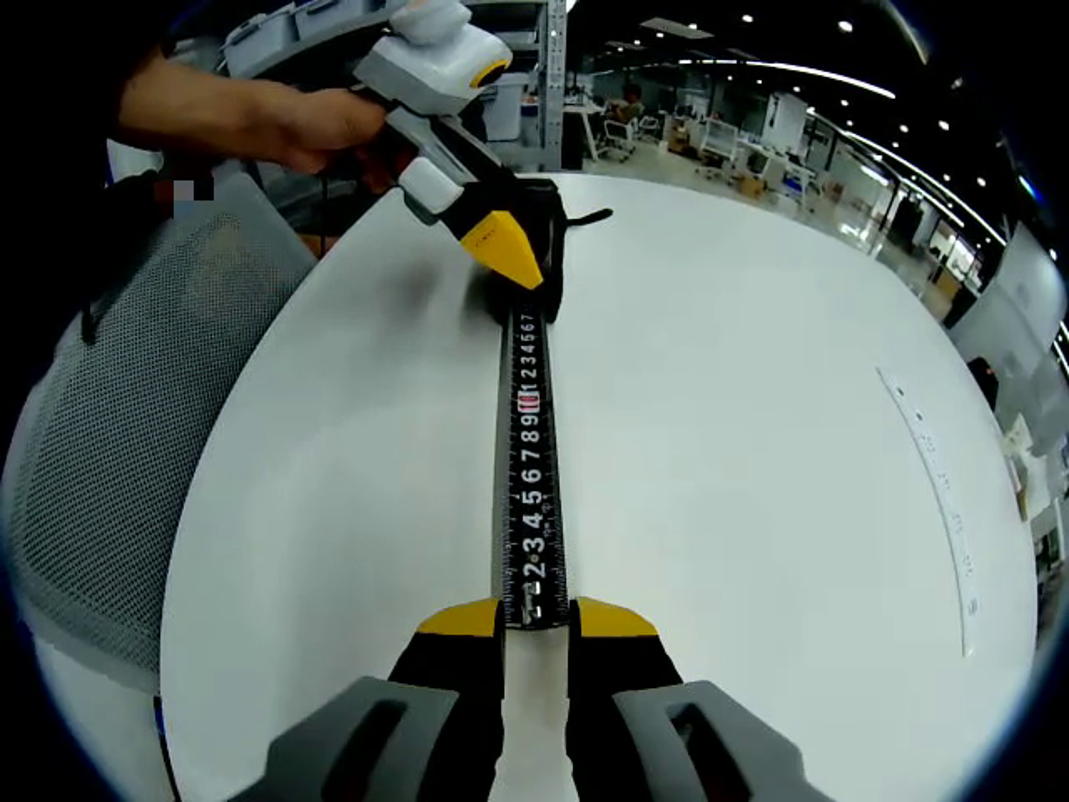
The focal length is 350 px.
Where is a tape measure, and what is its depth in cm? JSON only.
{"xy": [531, 527], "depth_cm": 12.7}
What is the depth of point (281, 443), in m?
0.169
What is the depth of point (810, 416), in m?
0.191
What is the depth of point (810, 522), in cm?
14.9
